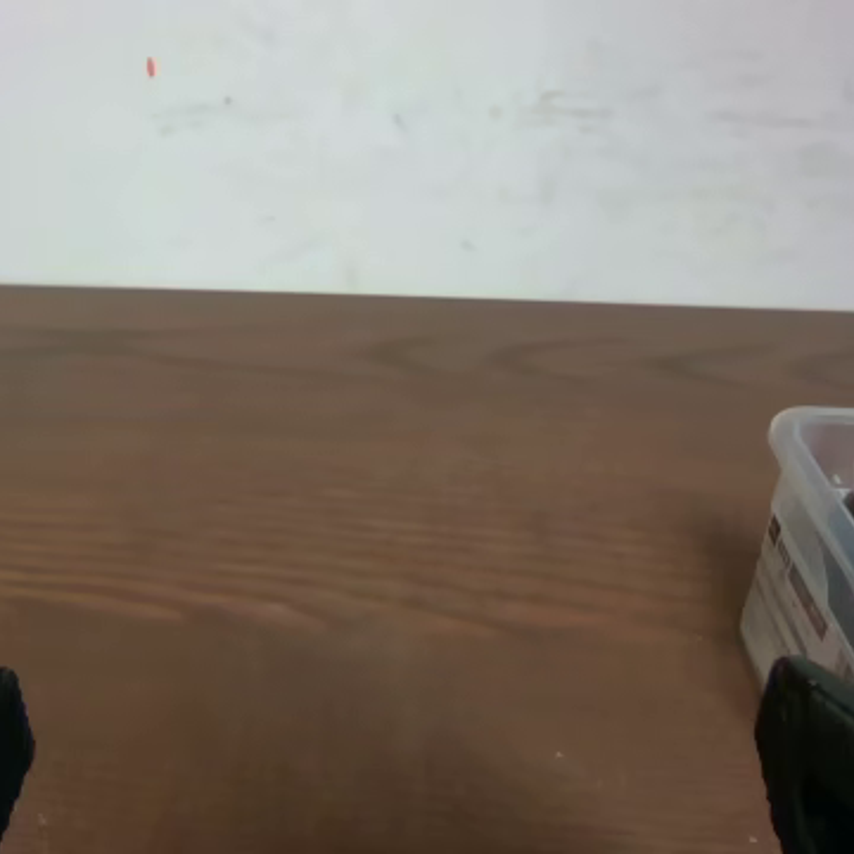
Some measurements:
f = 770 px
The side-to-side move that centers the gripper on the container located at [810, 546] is 15 centimeters right.
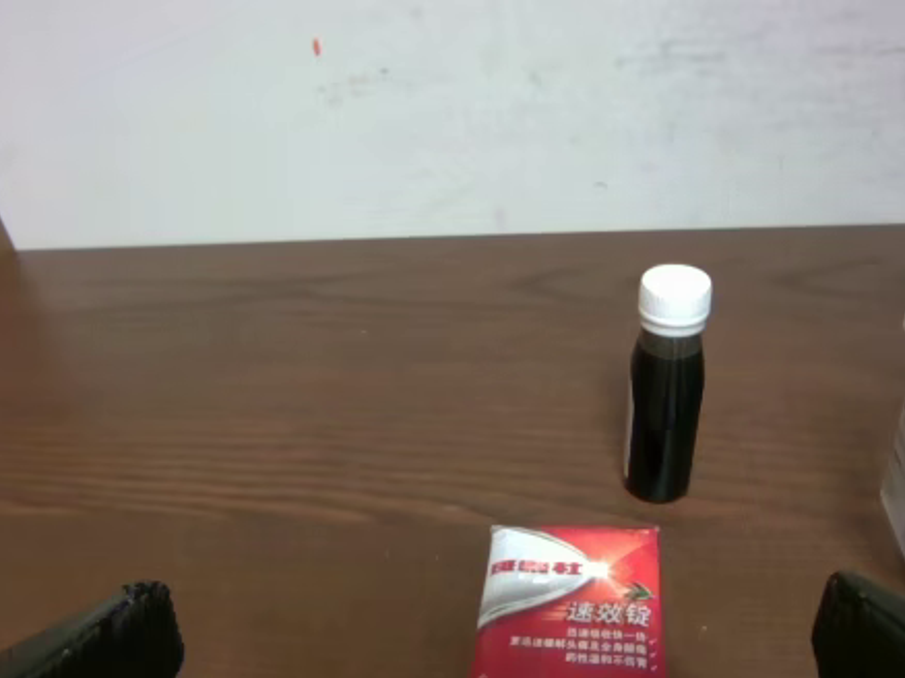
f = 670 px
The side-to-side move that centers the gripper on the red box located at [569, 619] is 3 centimeters right.
